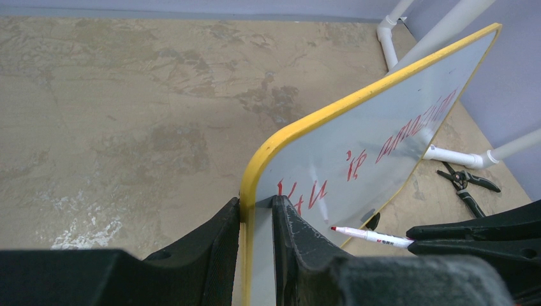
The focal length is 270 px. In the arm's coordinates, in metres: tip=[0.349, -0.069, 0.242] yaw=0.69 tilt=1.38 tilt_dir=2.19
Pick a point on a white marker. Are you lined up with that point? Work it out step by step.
White marker: pixel (400, 242)
Where the gripper would land if it went straight down: (260, 200)
Offset right in the picture ≈ 0.157 m
Offset up in the picture ≈ 0.004 m
Picture right, in the arm's axes = (cos(yaw), sin(yaw)) = (cos(0.69), sin(0.69)) = (0.771, 0.637)
Picture up, in the arm's axes = (-sin(yaw), cos(yaw)) = (-0.637, 0.771)
Move = offset right · picture right + offset up · picture up = 0.157 · (0.771, 0.637) + 0.004 · (-0.637, 0.771) = (0.118, 0.103) m
New position = tip + move = (0.349, -0.069) + (0.118, 0.103) = (0.467, 0.034) m
Length of the move = √(0.118² + 0.103²) = 0.157 m
Lined up (within 0.02 m)? 0.157 ≥ 0.02, so no
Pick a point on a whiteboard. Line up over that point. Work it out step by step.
Whiteboard: pixel (339, 160)
Where the gripper would land if it went straight down: (260, 200)
Offset right in the picture ≈ 0.056 m
Offset up in the picture ≈ 0.037 m
Picture right, in the arm's axes = (cos(yaw), sin(yaw)) = (cos(0.69), sin(0.69)) = (0.771, 0.637)
Picture up, in the arm's axes = (-sin(yaw), cos(yaw)) = (-0.637, 0.771)
Move = offset right · picture right + offset up · picture up = 0.056 · (0.771, 0.637) + 0.037 · (-0.637, 0.771) = (0.020, 0.064) m
New position = tip + move = (0.349, -0.069) + (0.020, 0.064) = (0.369, -0.005) m
Length of the move = √(0.020² + 0.064²) = 0.067 m
Lined up before the move (within 0.02 m)? 0.067 ≥ 0.02, so no
